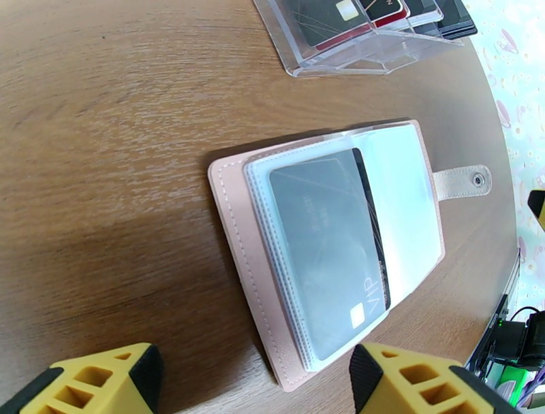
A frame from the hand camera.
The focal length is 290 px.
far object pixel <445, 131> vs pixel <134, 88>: pixel <445, 131>
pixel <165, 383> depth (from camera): 90 millimeters
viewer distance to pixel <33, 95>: 70 millimeters
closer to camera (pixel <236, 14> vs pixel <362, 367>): pixel <362, 367>
